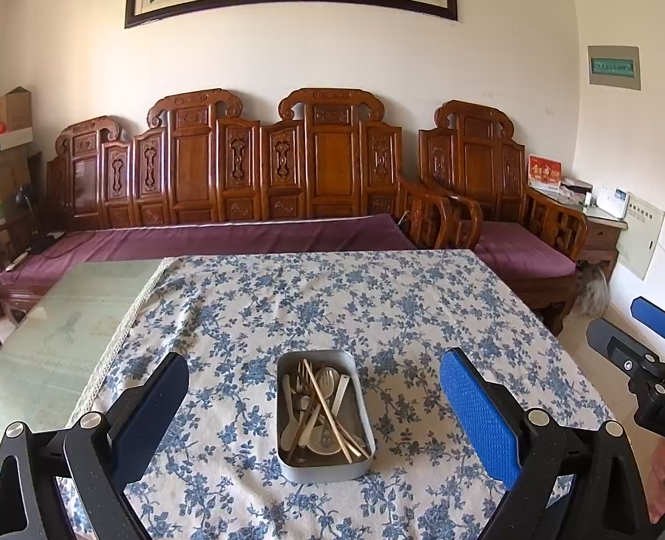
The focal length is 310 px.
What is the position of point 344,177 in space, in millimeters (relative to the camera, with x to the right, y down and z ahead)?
(63, -455, 1500)

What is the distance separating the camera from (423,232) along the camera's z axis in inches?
48.79

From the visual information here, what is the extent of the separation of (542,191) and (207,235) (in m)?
1.861

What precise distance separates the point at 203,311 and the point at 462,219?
103.6 cm

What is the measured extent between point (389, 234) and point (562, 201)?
1.044 metres

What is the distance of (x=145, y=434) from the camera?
0.245 ft

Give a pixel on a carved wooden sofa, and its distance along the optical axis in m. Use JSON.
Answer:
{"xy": [234, 184], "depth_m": 1.453}

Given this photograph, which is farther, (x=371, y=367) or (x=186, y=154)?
(x=186, y=154)

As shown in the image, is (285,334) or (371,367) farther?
(285,334)

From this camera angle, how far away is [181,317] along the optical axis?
24.73 inches

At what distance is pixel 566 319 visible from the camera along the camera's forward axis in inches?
55.06

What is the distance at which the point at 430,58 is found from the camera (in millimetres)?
1336

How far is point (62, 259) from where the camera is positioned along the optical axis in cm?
107.0

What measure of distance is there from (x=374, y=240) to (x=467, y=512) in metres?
1.097

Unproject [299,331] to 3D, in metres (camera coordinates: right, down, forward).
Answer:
(-0.065, 0.124, 0.623)

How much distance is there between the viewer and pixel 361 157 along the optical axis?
147.8 centimetres

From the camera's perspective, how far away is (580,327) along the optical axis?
52.89 inches

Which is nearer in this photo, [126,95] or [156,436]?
[156,436]

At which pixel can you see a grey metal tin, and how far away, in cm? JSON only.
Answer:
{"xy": [288, 467], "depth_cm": 31.9}
